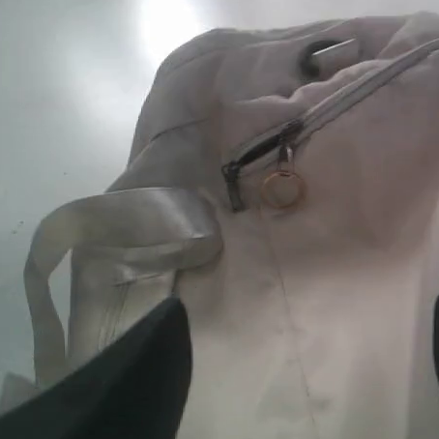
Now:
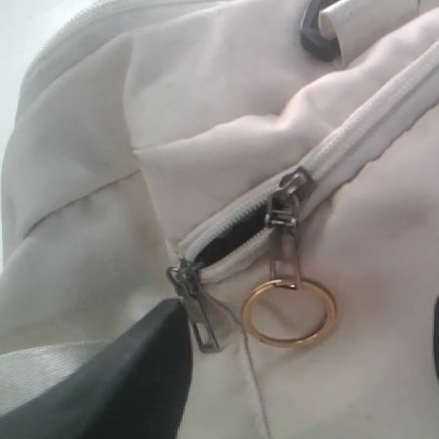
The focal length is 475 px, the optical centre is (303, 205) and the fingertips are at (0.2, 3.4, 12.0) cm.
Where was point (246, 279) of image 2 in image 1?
[264, 173]
